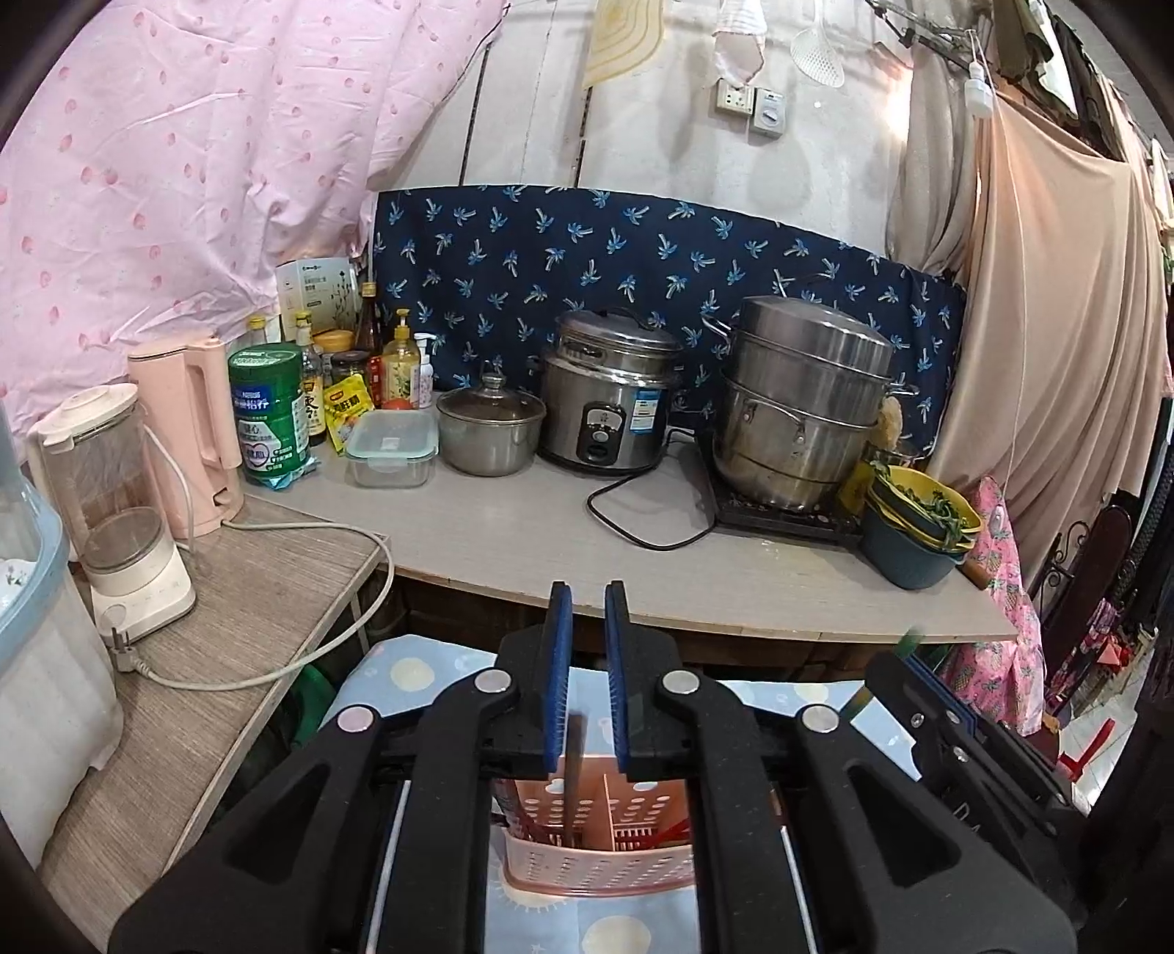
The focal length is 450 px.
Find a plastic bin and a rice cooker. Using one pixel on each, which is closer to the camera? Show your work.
Plastic bin: pixel (393, 448), depth ≈ 64.3 cm
Rice cooker: pixel (609, 369), depth ≈ 71.6 cm
Depths: 64.3 < 71.6
Answer: plastic bin
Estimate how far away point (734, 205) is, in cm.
89.8
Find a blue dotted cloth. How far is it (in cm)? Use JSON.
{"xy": [401, 674], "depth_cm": 41.5}
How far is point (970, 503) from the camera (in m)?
0.836
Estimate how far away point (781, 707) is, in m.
0.428
